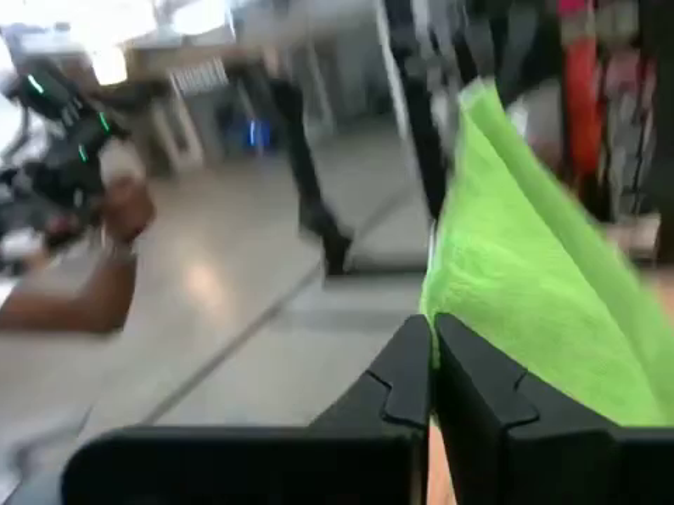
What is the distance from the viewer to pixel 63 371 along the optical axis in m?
2.85

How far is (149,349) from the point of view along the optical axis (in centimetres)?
278.4

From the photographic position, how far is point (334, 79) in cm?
453.3

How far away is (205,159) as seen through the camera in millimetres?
5788

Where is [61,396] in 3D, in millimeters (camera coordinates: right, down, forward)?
(-1467, 771, 2576)

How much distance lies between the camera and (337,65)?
4475 millimetres

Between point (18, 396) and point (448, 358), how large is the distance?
3272 millimetres

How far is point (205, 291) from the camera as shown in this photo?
11.119 feet

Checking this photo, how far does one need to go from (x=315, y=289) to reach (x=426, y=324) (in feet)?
9.34

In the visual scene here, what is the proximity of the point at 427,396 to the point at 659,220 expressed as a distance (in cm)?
74.6

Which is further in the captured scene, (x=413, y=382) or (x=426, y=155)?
(x=426, y=155)

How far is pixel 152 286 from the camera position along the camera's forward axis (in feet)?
12.44

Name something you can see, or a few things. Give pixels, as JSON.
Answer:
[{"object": "person", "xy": [17, 293]}]

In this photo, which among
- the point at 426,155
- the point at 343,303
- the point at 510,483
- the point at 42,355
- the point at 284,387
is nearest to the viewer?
the point at 510,483

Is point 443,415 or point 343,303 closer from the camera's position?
point 443,415

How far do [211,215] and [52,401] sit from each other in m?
3.01

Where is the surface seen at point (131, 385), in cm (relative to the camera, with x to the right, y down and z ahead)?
(-106.3, 69.2, 247.7)

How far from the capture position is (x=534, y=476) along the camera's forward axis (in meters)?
0.05
